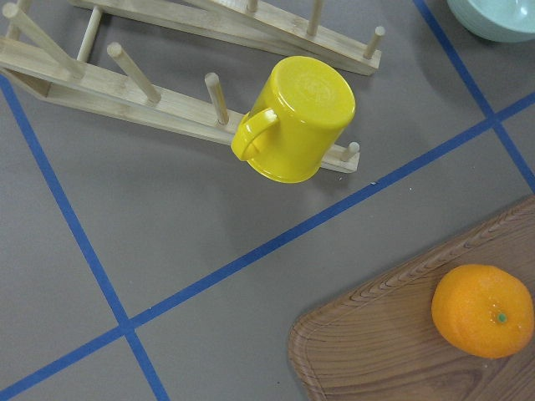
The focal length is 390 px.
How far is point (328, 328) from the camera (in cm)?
34.2
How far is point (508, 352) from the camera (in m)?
0.29
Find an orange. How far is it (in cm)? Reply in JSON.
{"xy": [483, 311], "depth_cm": 29.3}
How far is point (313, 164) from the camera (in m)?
0.30
